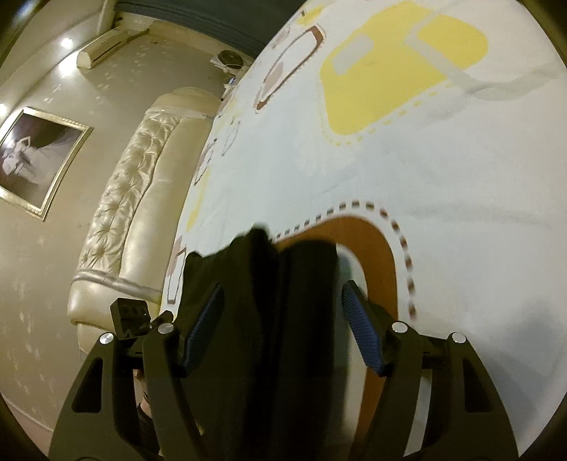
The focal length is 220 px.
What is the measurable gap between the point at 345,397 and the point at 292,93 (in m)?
0.381

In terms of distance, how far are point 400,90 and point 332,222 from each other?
0.117 metres

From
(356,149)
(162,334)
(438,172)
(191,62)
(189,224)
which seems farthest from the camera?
(191,62)

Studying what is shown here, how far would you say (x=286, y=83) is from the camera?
348mm

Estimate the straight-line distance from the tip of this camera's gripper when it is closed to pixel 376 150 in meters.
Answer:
0.110

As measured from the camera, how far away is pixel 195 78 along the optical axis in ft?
6.223

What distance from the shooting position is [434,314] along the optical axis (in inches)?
2.91

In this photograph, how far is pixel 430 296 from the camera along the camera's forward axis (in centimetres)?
7.9

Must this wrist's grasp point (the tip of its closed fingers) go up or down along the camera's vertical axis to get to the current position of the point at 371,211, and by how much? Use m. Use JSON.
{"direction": "up", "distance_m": 0.047}

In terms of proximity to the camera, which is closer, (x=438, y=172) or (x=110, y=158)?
(x=438, y=172)

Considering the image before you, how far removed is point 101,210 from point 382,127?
1.439 meters

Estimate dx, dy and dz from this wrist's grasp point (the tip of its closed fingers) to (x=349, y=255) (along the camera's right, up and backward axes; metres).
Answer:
(0.040, 0.020, 0.000)

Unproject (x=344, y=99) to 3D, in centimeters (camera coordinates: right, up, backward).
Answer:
(6.0, 12.6, -18.0)

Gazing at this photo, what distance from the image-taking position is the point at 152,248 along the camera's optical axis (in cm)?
99.9

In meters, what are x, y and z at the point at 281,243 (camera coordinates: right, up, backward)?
(-0.001, -0.014, -0.198)

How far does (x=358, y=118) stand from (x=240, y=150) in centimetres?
34.6

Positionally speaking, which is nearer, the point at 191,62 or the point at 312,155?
the point at 312,155

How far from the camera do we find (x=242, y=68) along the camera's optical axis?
72.63 inches

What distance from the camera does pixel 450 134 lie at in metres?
0.085

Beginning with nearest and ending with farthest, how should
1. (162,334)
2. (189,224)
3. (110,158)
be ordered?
(162,334) → (189,224) → (110,158)

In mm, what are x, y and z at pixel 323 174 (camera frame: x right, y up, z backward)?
(34, 45, -177)

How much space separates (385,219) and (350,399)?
106mm

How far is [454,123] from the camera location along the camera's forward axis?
3.25 inches

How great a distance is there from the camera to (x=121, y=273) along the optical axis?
877 mm

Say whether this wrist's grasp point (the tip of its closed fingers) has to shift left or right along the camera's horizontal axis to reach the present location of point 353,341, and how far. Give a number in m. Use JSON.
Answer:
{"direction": "right", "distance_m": 0.038}

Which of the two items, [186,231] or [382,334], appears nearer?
[382,334]

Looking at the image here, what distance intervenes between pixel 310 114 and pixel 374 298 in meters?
0.212
